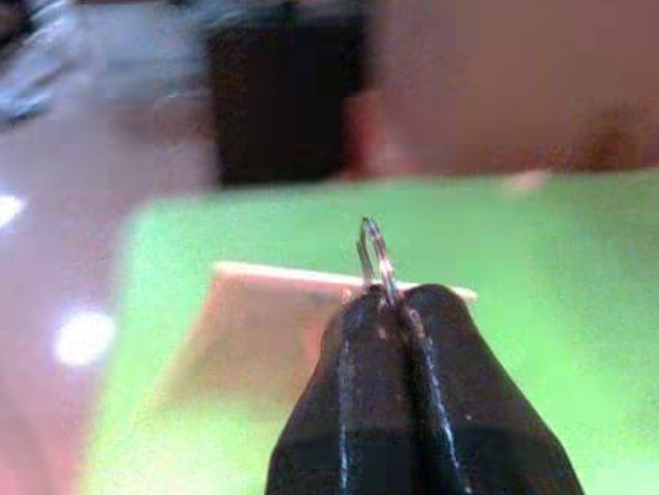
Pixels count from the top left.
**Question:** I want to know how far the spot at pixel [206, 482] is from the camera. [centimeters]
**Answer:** 28.5 cm

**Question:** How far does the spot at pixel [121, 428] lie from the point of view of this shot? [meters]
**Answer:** 0.306 m

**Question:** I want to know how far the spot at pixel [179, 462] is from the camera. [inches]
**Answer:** 11.5 in

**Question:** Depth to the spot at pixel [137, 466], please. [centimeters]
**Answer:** 29.0 cm

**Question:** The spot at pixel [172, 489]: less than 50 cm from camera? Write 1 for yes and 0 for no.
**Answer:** 1

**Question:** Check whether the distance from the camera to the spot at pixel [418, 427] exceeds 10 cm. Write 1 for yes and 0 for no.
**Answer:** 0

